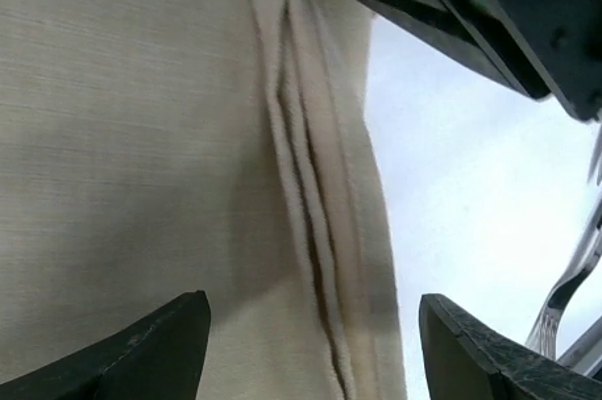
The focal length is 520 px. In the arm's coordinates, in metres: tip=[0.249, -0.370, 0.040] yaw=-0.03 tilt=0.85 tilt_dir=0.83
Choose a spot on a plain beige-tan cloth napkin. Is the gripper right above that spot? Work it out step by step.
Plain beige-tan cloth napkin: at (137, 133)
Going straight down, the gripper lands at: (263, 275)
Offset right in the image ≈ -0.036 m
Offset up in the image ≈ 0.048 m
Image right, in the arm's axes = (cos(yaw), sin(yaw)) = (cos(-0.03), sin(-0.03)) = (1.000, -0.030)
Image up, in the arm's axes = (-sin(yaw), cos(yaw)) = (0.030, 1.000)
Move = offset right × image right + offset up × image up = -0.036 × (1.000, -0.030) + 0.048 × (0.030, 1.000) = (-0.035, 0.049) m
Goal = tip + move = (0.249, -0.370) + (-0.035, 0.049) = (0.214, -0.321) m
Distance to move = √((-0.035)² + 0.049²) = 0.060 m
Lined up (within 0.02 m)? 0.060 ≥ 0.02, so no
